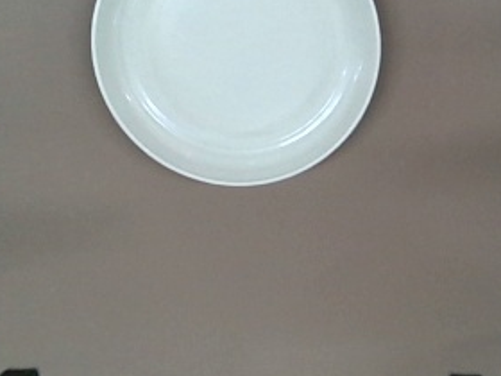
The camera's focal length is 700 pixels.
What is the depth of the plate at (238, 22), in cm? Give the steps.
Physical size ≈ 19.8 cm
Opposite edges: (92, 42), (380, 42)
Size in the image = 380 - 92 = 288 px
Depth = focal length * physical size / size in the image = 700 * 19.8 / 288 = 48.1 cm
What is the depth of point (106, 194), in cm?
53.7
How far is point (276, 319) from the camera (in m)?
0.57
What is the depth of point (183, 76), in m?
0.50
